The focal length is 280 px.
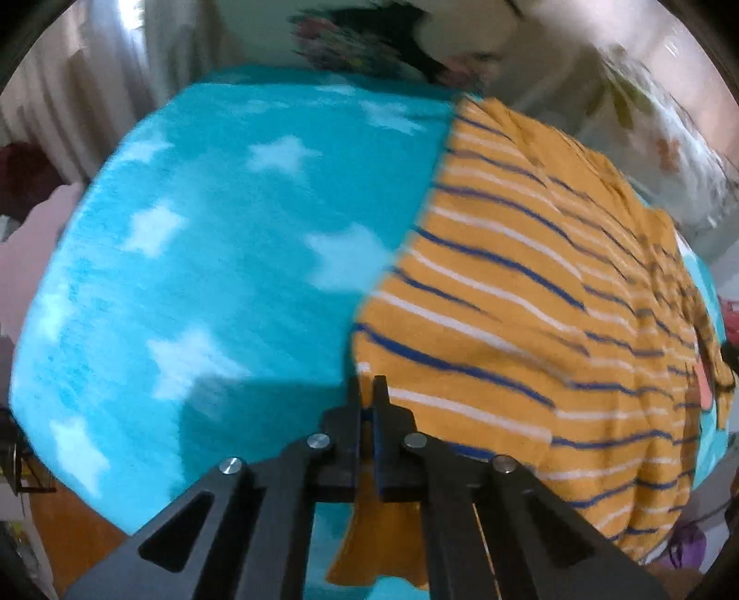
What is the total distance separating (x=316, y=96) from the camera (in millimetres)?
238

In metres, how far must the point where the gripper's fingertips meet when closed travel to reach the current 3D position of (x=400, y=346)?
0.025

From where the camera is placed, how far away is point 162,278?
150mm

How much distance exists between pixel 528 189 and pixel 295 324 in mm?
193

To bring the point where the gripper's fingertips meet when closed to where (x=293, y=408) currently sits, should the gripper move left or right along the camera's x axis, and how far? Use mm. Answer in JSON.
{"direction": "left", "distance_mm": 36}

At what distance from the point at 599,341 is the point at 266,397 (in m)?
0.227

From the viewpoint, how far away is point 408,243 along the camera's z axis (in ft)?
0.573

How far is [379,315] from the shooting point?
146 mm

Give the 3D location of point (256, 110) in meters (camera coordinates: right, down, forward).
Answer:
(-0.112, -0.201, 0.221)

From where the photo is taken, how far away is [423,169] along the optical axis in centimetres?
21.0

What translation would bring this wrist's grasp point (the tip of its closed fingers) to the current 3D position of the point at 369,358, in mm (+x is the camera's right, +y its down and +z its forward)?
(2, -11, 5)

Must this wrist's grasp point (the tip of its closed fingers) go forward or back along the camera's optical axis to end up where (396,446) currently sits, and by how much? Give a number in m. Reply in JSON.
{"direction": "back", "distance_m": 0.051}

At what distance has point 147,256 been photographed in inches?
6.02

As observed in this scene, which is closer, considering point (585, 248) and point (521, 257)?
point (521, 257)

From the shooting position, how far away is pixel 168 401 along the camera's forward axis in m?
0.124

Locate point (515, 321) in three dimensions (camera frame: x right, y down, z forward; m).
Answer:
(0.084, 0.007, 0.145)

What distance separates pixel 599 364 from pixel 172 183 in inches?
14.00

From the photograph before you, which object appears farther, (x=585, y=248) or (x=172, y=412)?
(x=585, y=248)

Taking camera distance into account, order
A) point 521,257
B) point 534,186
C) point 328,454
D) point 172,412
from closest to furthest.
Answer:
point 328,454
point 172,412
point 521,257
point 534,186

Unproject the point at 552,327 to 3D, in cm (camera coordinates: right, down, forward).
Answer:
(11.4, 1.2, 14.8)

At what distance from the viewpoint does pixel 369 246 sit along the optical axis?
0.572 feet

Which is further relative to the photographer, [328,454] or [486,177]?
[486,177]

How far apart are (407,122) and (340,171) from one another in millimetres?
106

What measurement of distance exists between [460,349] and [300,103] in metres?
0.274

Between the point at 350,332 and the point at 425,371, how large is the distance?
4.5cm

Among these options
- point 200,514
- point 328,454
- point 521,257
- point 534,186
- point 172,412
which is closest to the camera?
point 200,514

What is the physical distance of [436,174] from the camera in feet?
0.644
